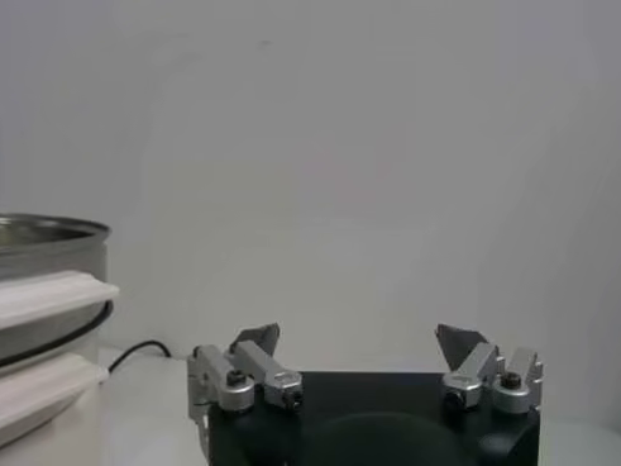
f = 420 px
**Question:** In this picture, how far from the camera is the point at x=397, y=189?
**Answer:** 53.4 centimetres

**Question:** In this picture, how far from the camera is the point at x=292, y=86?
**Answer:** 56.3 centimetres

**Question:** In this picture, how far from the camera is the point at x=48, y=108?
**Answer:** 67.2 centimetres

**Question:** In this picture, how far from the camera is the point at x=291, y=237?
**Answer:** 58.1 centimetres

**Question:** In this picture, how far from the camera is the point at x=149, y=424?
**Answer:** 46.8 centimetres

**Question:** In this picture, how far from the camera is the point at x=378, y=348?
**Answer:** 56.1 centimetres

